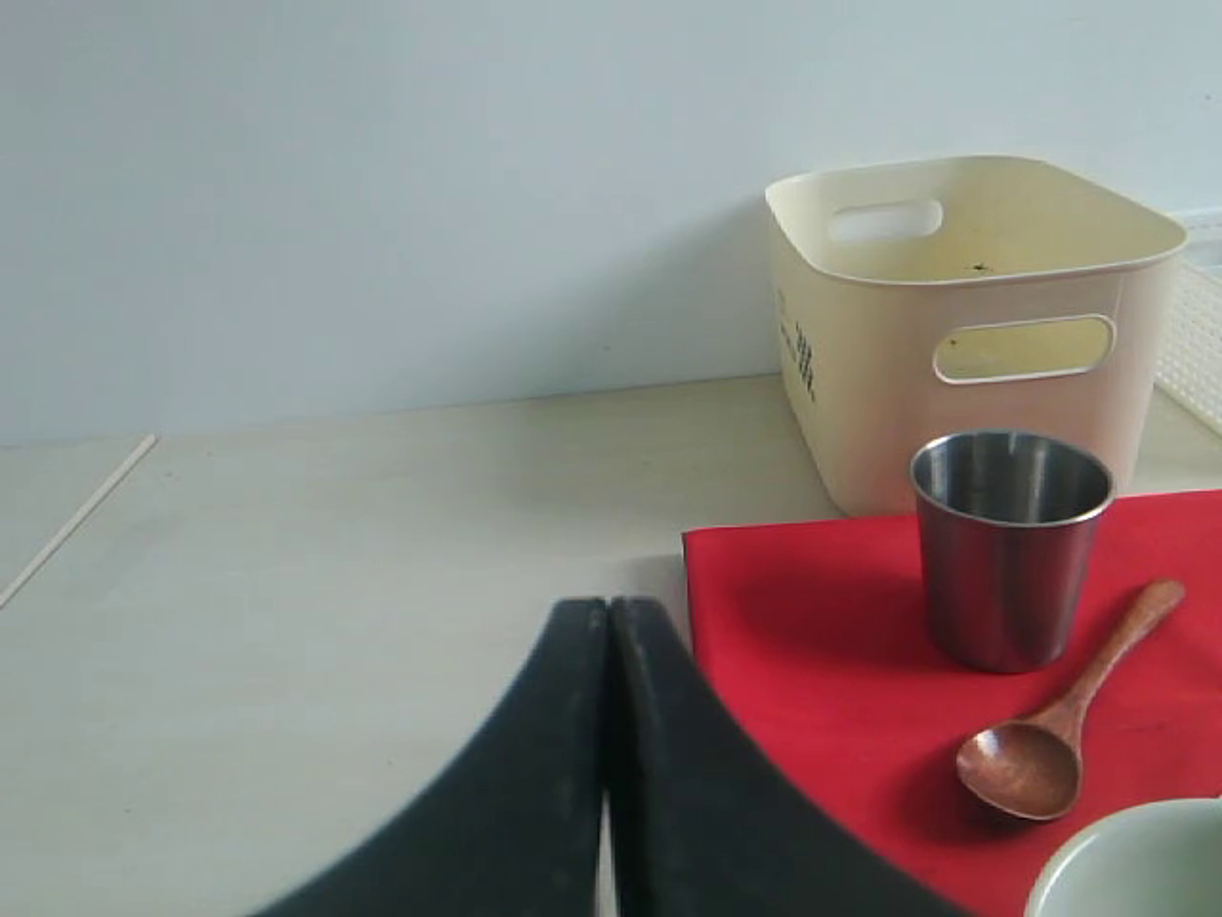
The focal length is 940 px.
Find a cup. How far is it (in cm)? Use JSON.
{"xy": [1012, 501], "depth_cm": 39.6}
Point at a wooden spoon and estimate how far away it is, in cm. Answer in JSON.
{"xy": [1020, 765], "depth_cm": 32.6}
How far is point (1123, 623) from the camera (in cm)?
38.3
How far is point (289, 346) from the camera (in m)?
0.670
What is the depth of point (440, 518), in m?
0.554
